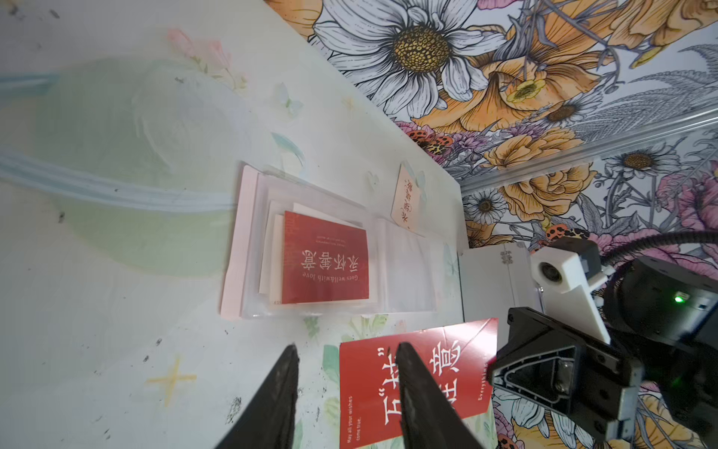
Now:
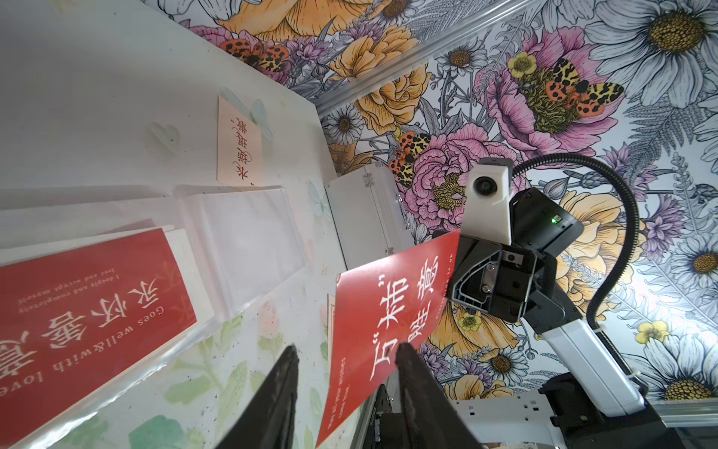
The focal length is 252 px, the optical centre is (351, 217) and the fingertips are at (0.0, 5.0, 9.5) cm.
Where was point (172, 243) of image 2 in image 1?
[368, 242]
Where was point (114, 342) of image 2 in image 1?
[337, 281]
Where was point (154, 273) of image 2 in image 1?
[358, 254]
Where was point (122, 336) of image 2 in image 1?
[340, 280]
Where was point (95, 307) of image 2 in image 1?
[336, 256]
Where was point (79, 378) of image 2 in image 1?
[323, 290]
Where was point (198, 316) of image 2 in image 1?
[369, 295]
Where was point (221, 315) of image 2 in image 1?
[378, 305]
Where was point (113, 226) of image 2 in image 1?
[347, 218]
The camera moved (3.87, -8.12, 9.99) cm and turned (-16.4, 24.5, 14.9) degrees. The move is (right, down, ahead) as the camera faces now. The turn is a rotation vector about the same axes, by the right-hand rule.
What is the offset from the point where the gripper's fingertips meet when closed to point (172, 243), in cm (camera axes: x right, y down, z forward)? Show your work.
In image 1: (368, 242)
Lens distortion: small
Corrected for the turn = (368, 242) rotated by (16.4, -24.5, -14.9) degrees = (253, 178)
Disparity in x = 253 − 172 = 81 px
Pixels from centre = 253 − 351 = -98 px
Depth = (focal length × move right − pixels from centre × move ahead) / disparity = (252 × 3.87 − (-98) × 9.99) / 81 = (975.24 − (-979.02)) / 81 = 1954.26 / 81 = 24.1 cm
Right of the camera ≈ -17.1 cm
Down from the camera ≈ 2.3 cm
From the fingertips = (right, down, depth) − fingertips = (-17.1, 2.3, 24.1) − (0.0, 5.0, 9.5) = (-17.1, -2.7, 14.6) cm
Between the fingers? no
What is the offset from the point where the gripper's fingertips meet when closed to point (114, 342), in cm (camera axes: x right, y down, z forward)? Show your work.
In image 1: (337, 281)
Lens distortion: small
Corrected for the turn = (337, 281) rotated by (16.4, -24.5, -14.9) degrees = (232, 227)
Disparity in x = 232 − 114 = 118 px
Pixels from centre = 232 − 351 = -119 px
Depth = (focal length × move right − pixels from centre × move ahead) / disparity = (252 × 3.87 − (-119) × 9.99) / 118 = (975.24 − (-1188.81)) / 118 = 2164.05 / 118 = 18.3 cm
Right of the camera ≈ -17.3 cm
Down from the camera ≈ 8.6 cm
From the fingertips = (right, down, depth) − fingertips = (-17.3, 8.6, 18.3) − (0.0, 5.0, 9.5) = (-17.3, 3.6, 8.8) cm
Between the fingers? no
